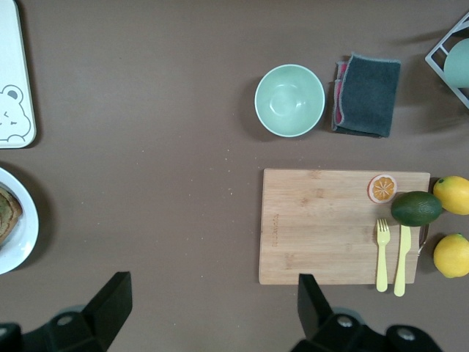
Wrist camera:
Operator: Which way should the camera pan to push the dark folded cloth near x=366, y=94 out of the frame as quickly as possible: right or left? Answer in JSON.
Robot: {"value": "left"}
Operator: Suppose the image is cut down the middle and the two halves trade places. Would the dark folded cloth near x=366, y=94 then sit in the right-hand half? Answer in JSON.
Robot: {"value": "no"}
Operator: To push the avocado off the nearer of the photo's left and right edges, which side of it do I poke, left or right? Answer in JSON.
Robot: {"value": "left"}
